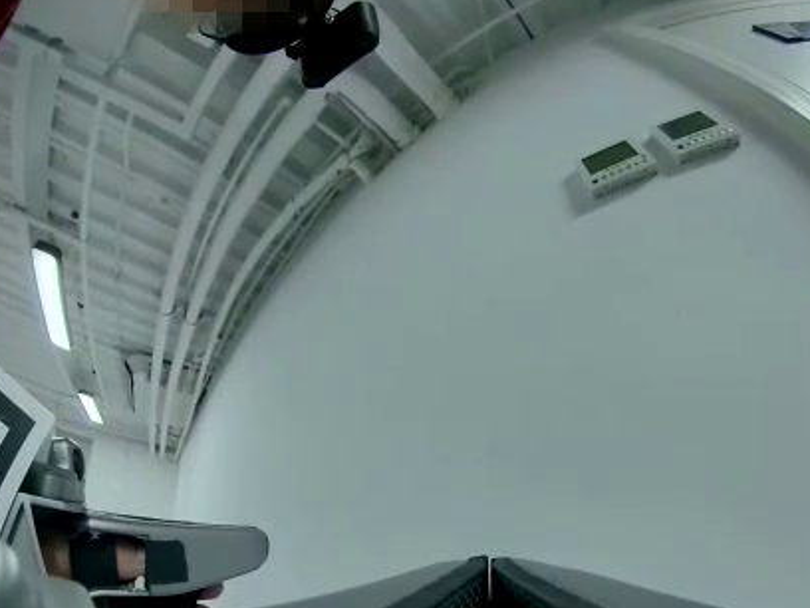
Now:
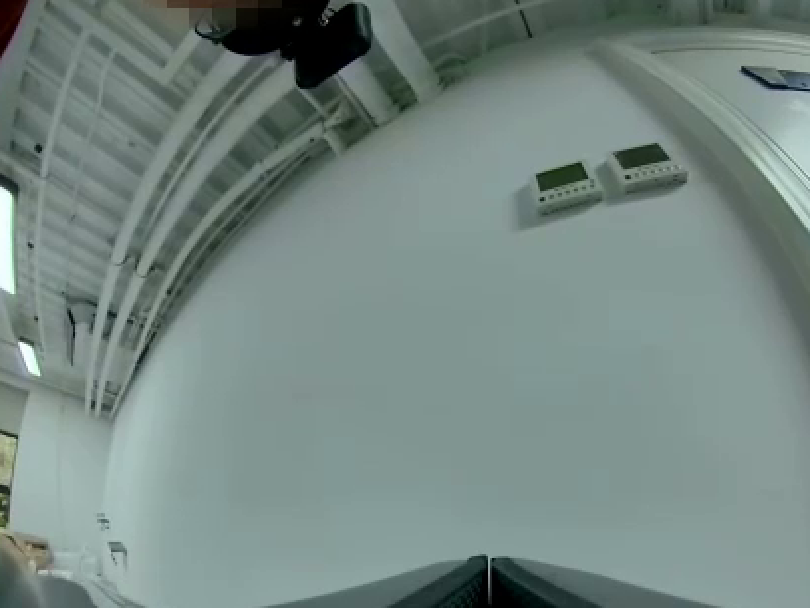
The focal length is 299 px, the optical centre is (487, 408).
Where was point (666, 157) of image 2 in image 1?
[713, 123]
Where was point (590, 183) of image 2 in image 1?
[642, 159]
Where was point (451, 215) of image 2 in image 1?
[497, 215]
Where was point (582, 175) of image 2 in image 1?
[631, 152]
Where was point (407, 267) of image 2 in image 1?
[460, 273]
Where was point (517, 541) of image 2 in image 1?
[629, 558]
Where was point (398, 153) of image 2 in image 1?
[427, 169]
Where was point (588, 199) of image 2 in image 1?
[644, 175]
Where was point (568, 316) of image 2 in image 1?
[652, 297]
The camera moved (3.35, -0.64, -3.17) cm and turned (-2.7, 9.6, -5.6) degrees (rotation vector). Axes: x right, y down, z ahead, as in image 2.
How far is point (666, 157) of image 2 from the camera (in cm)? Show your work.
Match in image 1: (713, 123)
Lens distortion: too large to triangulate
Depth by eye ≈ 28.7 cm
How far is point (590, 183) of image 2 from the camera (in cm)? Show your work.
Match in image 1: (642, 159)
Lens distortion: too large to triangulate
Depth by eye ≈ 32.0 cm
